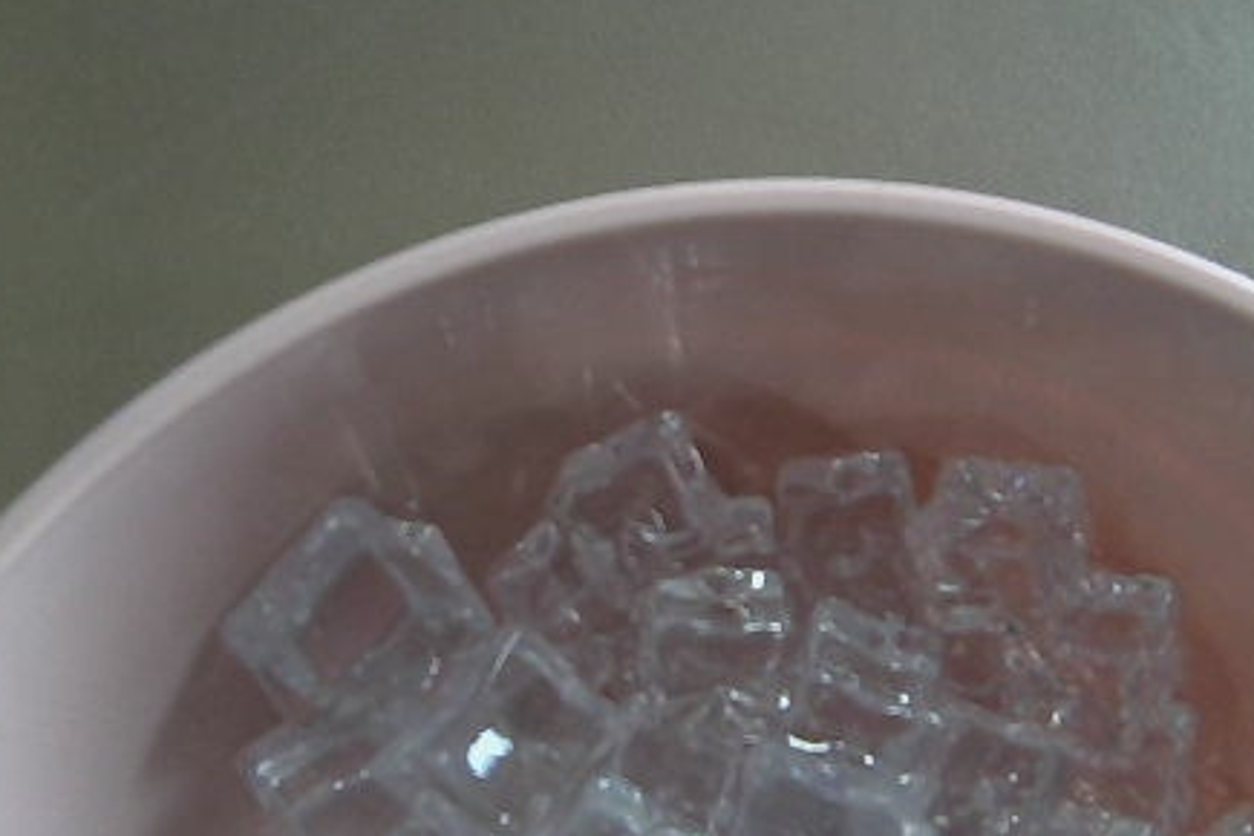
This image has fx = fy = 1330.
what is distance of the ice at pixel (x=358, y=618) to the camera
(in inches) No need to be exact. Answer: About 7 in.
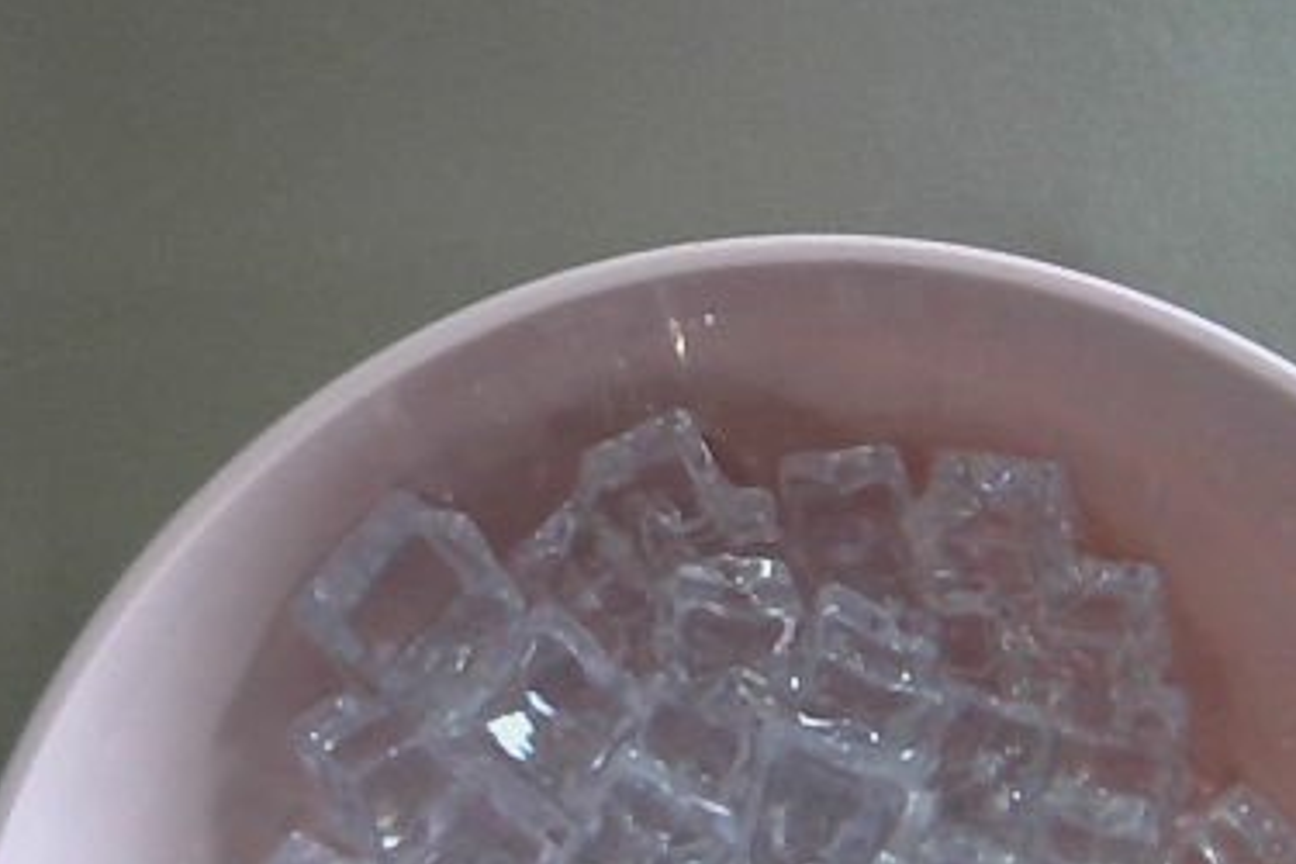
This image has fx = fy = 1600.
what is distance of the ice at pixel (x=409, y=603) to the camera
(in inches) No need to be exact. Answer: About 9 in.
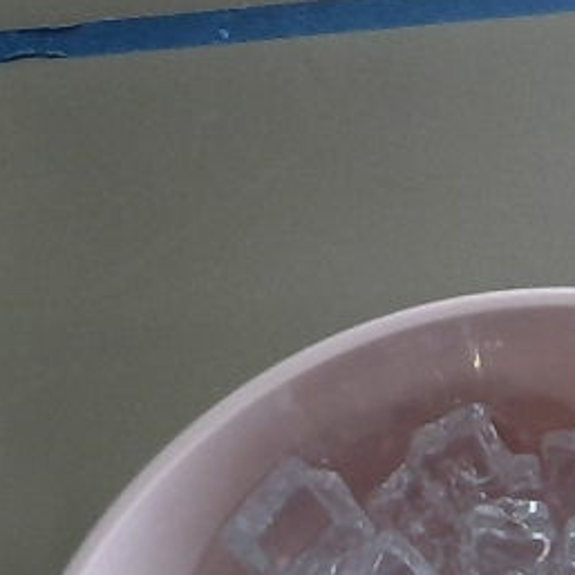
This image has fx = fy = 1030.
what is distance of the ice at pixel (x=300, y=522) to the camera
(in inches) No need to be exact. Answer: About 9 in.
